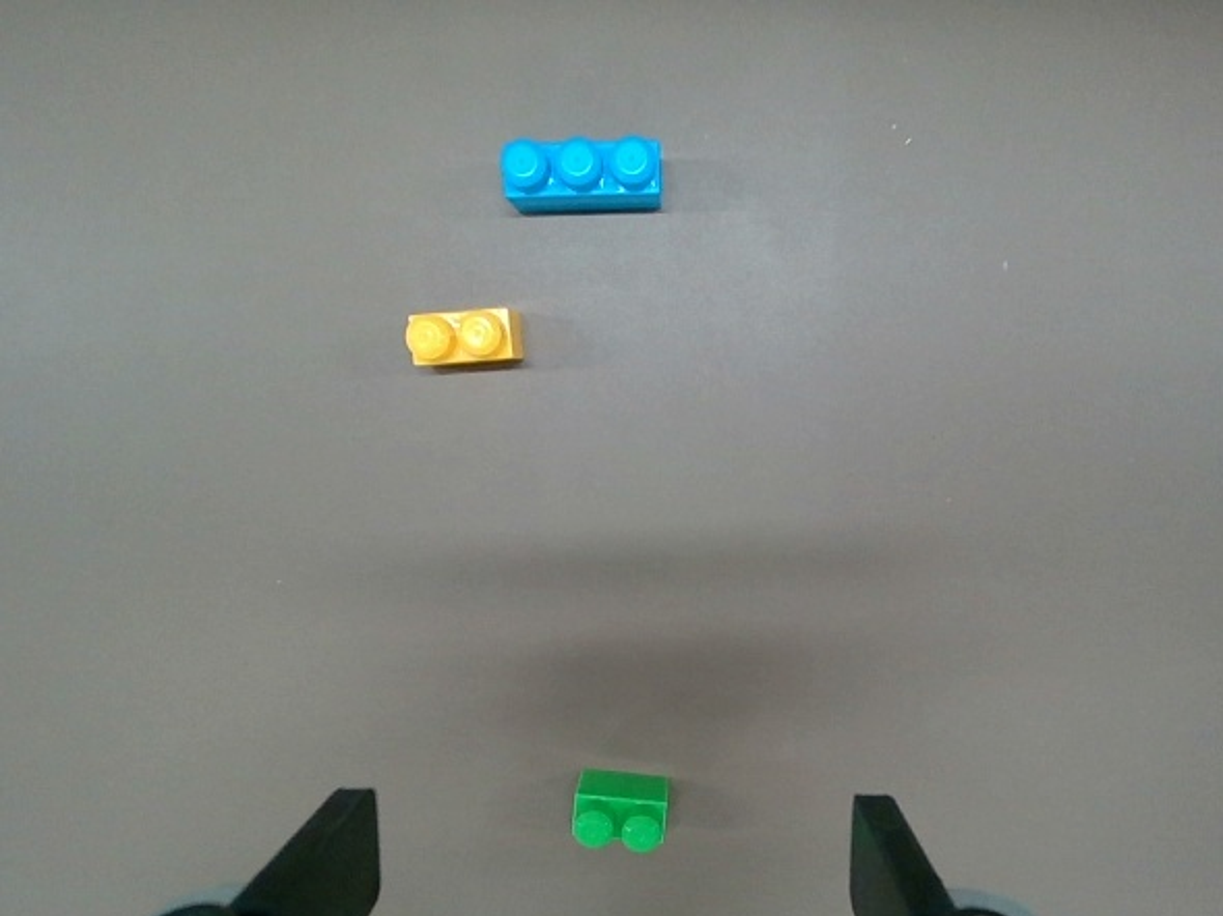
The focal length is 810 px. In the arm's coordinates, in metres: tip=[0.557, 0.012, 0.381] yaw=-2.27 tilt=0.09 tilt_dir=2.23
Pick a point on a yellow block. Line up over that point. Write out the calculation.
Yellow block: pixel (448, 336)
Going straight down, the gripper lands at: (665, 497)
Offset right in the picture ≈ -0.130 m
Offset up in the picture ≈ 0.110 m
Picture right, in the arm's axes = (cos(yaw), sin(yaw)) = (cos(-2.27), sin(-2.27)) = (-0.644, -0.765)
Picture up, in the arm's axes = (-sin(yaw), cos(yaw)) = (0.765, -0.644)
Move = offset right × picture right + offset up × picture up = -0.130 × (-0.644, -0.765) + 0.110 × (0.765, -0.644) = (0.168, 0.029) m
Target = tip + move = (0.557, 0.012) + (0.168, 0.029) = (0.725, 0.041) m
Length of the move = √(0.168² + 0.029²) = 0.170 m
Lined up before moving (within 0.02 m)? 0.170 ≥ 0.02, so no
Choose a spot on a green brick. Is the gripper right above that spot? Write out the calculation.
Green brick: pixel (618, 807)
Going straight down, the gripper lands at: (665, 497)
Offset right in the picture ≈ -0.035 m
Offset up in the picture ≈ -0.203 m
Picture right, in the arm's axes = (cos(yaw), sin(yaw)) = (cos(-2.27), sin(-2.27)) = (-0.644, -0.765)
Picture up, in the arm's axes = (-sin(yaw), cos(yaw)) = (0.765, -0.644)
Move = offset right × picture right + offset up × picture up = -0.035 × (-0.644, -0.765) + (-0.203) × (0.765, -0.644) = (-0.133, 0.158) m
Target = tip + move = (0.557, 0.012) + (-0.133, 0.158) = (0.424, 0.170) m
Length of the move = √((-0.133)² + 0.158²) = 0.207 m
Lined up (within 0.02 m)? 0.207 ≥ 0.02, so no
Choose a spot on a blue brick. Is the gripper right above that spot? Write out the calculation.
Blue brick: pixel (577, 175)
Going straight down, the gripper lands at: (665, 497)
Offset right in the picture ≈ -0.045 m
Offset up in the picture ≈ 0.201 m
Picture right, in the arm's axes = (cos(yaw), sin(yaw)) = (cos(-2.27), sin(-2.27)) = (-0.644, -0.765)
Picture up, in the arm's axes = (-sin(yaw), cos(yaw)) = (0.765, -0.644)
Move = offset right × picture right + offset up × picture up = -0.045 × (-0.644, -0.765) + 0.201 × (0.765, -0.644) = (0.183, -0.095) m
Target = tip + move = (0.557, 0.012) + (0.183, -0.095) = (0.740, -0.083) m
Length of the move = √(0.183² + (-0.095)²) = 0.206 m
Lined up (within 0.02 m)? 0.206 ≥ 0.02, so no
